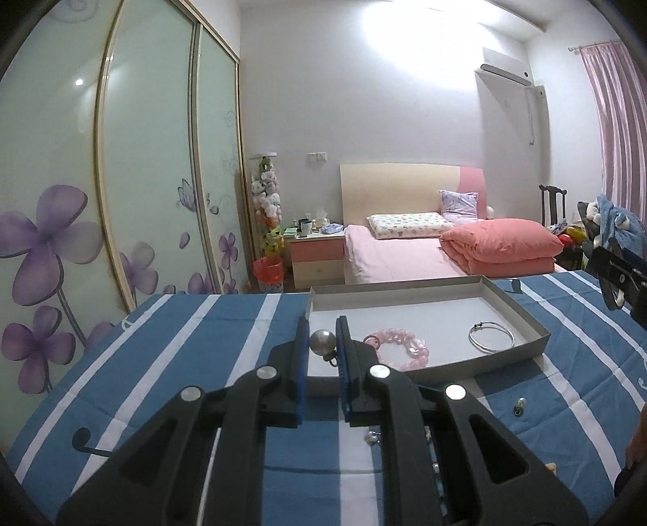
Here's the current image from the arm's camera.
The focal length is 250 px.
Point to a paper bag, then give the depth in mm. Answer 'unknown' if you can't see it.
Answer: unknown
Camera-to-pixel 476,337 range? [mm]
Answer: The distance between the camera and pixel 476,337 comes out to 291 millimetres.
What's the depth of the wardrobe doors at 134,170 in this frame? [mm]
Answer 'unknown' if you can't see it.
Answer: Along the camera's viewing axis, the wardrobe doors at 134,170 are 767 millimetres out.
